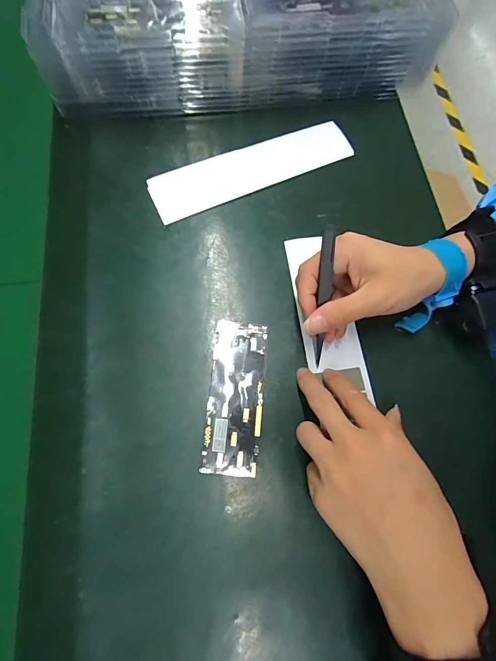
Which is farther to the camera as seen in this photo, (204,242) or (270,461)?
(204,242)

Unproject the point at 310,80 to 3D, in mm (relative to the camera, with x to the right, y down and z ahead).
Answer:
(66, -267, 369)

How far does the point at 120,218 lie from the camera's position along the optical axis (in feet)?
1.121

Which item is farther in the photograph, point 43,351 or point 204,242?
point 204,242

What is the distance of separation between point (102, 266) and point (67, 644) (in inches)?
11.25

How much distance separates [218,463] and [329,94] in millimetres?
401

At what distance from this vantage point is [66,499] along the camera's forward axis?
0.849 ft

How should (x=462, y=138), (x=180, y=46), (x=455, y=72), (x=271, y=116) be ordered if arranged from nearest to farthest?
(x=180, y=46)
(x=271, y=116)
(x=462, y=138)
(x=455, y=72)

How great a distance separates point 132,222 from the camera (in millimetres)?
340

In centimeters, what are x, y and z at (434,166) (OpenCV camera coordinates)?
(67.7, -59.5, 125.8)

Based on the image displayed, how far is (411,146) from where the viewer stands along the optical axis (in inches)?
14.98

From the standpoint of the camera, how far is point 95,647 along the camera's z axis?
0.759 feet

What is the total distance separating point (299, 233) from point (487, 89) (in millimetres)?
2138

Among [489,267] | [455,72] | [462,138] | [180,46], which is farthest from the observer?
[455,72]

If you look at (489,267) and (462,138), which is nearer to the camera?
(489,267)

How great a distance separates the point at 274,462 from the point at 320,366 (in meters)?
0.088

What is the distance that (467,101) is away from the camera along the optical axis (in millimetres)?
1789

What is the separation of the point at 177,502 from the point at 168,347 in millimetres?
122

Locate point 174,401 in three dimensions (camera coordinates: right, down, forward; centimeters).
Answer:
(-6.1, 5.9, 28.9)

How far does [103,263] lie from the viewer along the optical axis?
32.6 centimetres

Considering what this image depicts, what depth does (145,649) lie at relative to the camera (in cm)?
23.3

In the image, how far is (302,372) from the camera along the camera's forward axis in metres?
0.290

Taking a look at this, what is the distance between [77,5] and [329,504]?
50.2cm
